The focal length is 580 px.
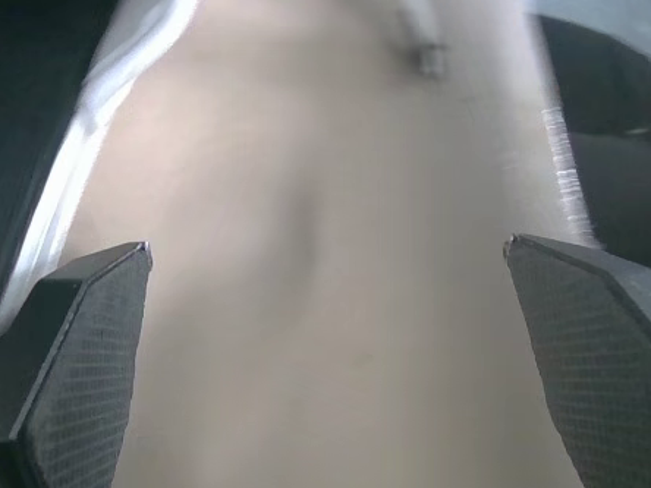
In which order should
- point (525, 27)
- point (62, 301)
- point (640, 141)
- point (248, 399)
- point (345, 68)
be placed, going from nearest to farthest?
point (62, 301) < point (248, 399) < point (345, 68) < point (525, 27) < point (640, 141)

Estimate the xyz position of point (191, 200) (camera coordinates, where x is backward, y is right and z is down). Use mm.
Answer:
(-144, -34, -11)

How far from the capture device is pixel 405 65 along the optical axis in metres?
0.212

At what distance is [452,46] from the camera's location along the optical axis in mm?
232

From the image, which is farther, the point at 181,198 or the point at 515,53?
the point at 515,53

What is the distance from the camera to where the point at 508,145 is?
21.5cm

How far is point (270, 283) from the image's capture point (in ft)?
0.469

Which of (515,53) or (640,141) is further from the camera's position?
(640,141)

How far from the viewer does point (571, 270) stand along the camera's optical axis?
0.085m

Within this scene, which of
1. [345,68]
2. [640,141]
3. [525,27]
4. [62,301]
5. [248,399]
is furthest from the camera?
[640,141]

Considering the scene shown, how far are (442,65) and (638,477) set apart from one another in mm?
180

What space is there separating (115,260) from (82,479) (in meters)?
0.031

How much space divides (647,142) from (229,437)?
0.939 meters

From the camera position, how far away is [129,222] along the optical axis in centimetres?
13.1

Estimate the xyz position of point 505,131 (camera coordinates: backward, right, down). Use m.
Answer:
(-0.220, 0.067, -0.042)

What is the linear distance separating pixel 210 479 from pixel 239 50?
0.416 feet

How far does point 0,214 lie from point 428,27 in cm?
18.7

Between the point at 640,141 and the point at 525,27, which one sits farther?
the point at 640,141

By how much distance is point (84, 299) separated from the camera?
7.0cm

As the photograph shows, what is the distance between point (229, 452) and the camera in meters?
0.118

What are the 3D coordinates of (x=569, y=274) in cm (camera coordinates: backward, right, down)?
(-8.5, 3.5, 0.4)

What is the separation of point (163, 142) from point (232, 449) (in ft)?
0.259

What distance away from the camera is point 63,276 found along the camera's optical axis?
75 mm
